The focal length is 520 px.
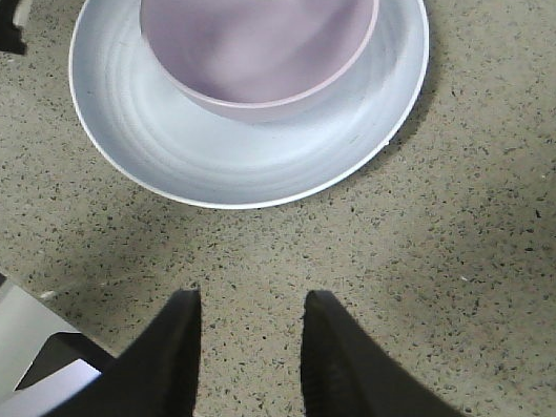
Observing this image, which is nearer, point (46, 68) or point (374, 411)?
point (374, 411)

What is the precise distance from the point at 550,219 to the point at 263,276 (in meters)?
0.16

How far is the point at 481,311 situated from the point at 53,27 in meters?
0.33

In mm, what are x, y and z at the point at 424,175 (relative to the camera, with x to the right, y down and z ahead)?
(83, -19, 299)

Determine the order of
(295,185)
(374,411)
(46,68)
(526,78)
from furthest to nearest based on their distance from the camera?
(46,68)
(526,78)
(295,185)
(374,411)

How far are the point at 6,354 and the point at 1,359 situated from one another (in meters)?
0.02

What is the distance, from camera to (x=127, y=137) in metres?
0.31

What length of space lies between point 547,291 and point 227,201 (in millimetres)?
171

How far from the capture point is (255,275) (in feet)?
0.94

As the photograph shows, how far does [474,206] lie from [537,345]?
0.08m

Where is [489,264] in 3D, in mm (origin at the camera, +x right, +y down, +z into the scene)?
(111, 29, 279)

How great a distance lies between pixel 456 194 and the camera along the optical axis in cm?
29.4

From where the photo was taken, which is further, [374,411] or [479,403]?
[479,403]

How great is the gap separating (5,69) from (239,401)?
0.27 meters

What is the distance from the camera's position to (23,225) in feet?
1.02

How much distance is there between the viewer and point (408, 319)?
27.2 cm

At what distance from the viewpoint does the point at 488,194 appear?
11.51 inches

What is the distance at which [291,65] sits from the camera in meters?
0.33

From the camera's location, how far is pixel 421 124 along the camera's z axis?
31.1 centimetres

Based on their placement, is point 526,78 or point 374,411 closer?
point 374,411

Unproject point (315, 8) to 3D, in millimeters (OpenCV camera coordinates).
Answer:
(24, -129, 334)

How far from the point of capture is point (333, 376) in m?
0.09

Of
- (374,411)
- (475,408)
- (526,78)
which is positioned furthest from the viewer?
(526,78)
